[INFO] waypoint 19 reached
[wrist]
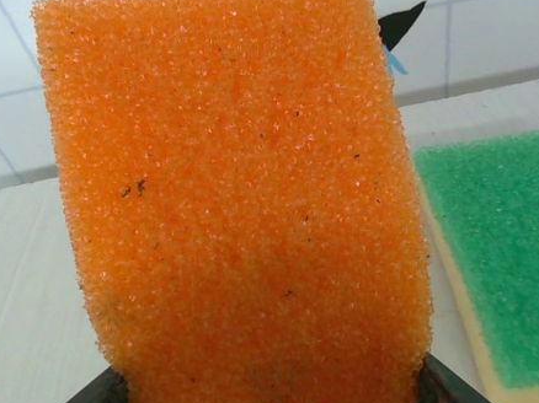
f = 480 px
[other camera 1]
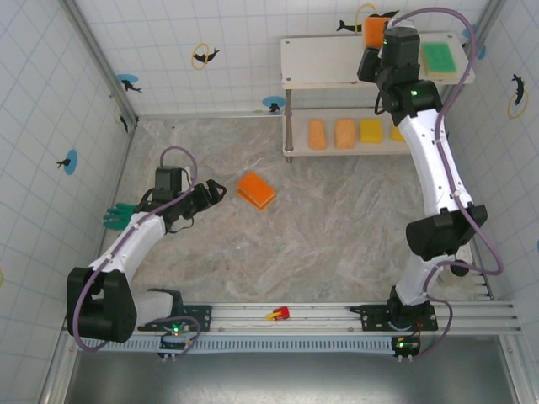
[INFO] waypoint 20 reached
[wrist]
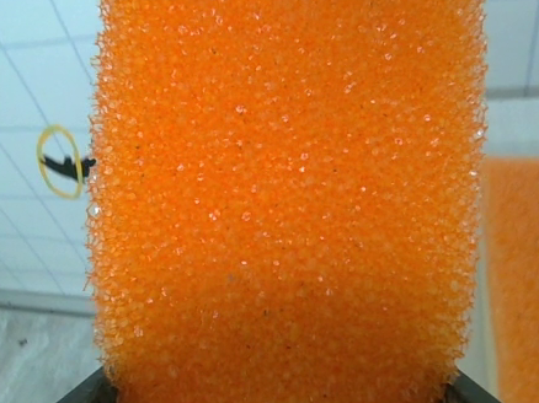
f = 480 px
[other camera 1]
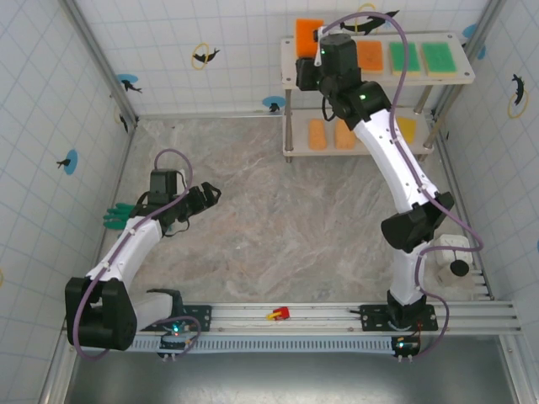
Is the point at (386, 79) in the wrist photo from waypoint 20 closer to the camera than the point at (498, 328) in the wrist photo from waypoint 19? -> yep
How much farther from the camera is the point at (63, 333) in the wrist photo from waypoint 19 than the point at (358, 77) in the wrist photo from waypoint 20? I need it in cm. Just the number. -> 12.4
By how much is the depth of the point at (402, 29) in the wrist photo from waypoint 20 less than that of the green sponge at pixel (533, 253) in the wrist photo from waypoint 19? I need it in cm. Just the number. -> 8.9
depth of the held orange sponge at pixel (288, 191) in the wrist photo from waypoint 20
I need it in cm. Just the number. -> 7.8
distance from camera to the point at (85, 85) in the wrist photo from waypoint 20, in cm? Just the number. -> 42.3
